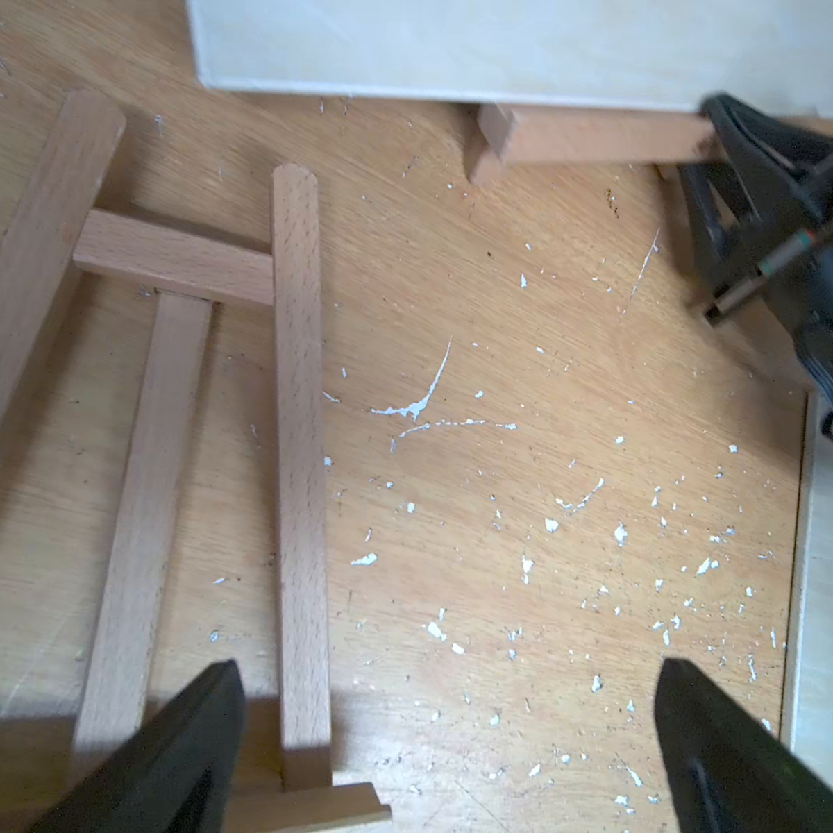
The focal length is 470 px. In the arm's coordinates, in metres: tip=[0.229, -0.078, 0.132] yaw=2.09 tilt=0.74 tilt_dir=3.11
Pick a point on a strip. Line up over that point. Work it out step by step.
Strip: at (166, 406)
Spot straight below the gripper: (329, 594)
Offset right in the image: about -0.062 m
Offset up in the image: about 0.067 m
Image right, in the arm's axes = (cos(yaw), sin(yaw)) = (cos(2.09), sin(2.09)) = (-0.496, 0.868)
Image up, in the arm's axes = (-sin(yaw), cos(yaw)) = (-0.868, -0.496)
Move = offset right * image right + offset up * image up = -0.062 * (-0.496, 0.868) + 0.067 * (-0.868, -0.496) = (-0.027, -0.087) m
Target = tip + move = (0.229, -0.078) + (-0.027, -0.087) = (0.202, -0.165) m
Length of the move = sqrt((-0.027)^2 + (-0.087)^2) = 0.091 m
Lined up to begin with (within 0.02 m)? 0.091 >= 0.02, so no
